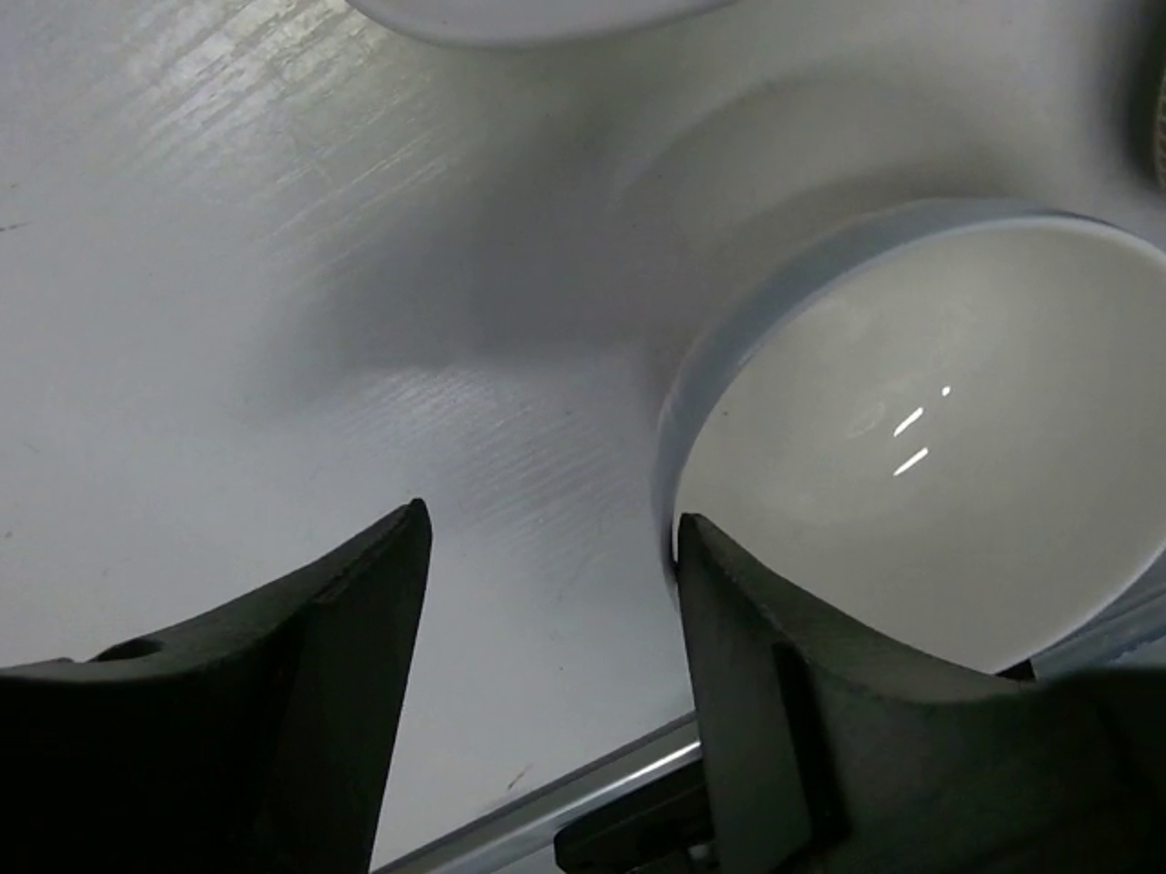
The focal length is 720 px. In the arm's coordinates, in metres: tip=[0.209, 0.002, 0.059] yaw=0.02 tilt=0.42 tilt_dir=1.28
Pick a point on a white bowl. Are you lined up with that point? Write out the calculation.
White bowl: at (920, 423)
Going straight down, the gripper lands at: (535, 416)
Error right in the picture ≈ 0.100 m
Error up in the picture ≈ 0.003 m
Picture right, in the arm's axes = (cos(yaw), sin(yaw)) = (cos(0.02), sin(0.02)) = (1.000, 0.020)
Picture up, in the arm's axes = (-sin(yaw), cos(yaw)) = (-0.020, 1.000)
Move = error right · picture right + error up · picture up = 0.100 · (1.000, 0.020) + 0.003 · (-0.020, 1.000) = (0.100, 0.005) m
New position = tip + move = (0.209, 0.002) + (0.100, 0.005) = (0.309, 0.007) m
Distance to move = √(0.100² + 0.005²) = 0.100 m
Lined up (within 0.02 m)? 0.100 ≥ 0.02, so no
